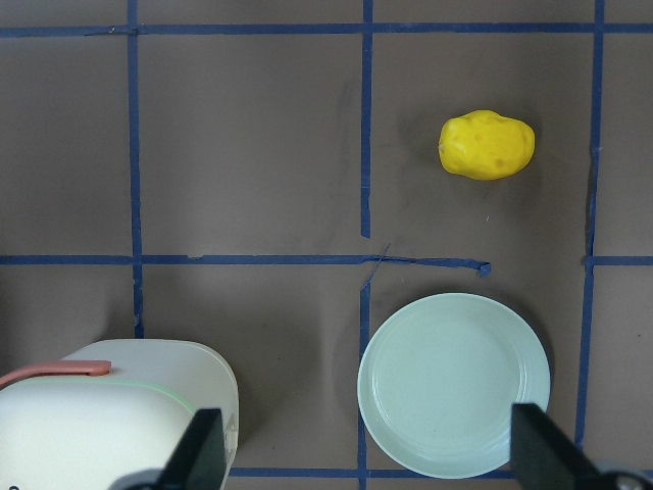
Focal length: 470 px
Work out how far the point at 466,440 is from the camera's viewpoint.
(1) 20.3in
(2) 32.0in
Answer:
1
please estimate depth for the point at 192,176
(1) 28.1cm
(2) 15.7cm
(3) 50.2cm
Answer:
3
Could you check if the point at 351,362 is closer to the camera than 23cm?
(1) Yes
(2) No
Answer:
2
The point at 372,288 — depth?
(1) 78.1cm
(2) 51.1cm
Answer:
2
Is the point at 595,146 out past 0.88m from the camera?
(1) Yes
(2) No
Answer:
2
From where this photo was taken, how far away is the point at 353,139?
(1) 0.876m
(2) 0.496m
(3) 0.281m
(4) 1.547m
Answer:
2
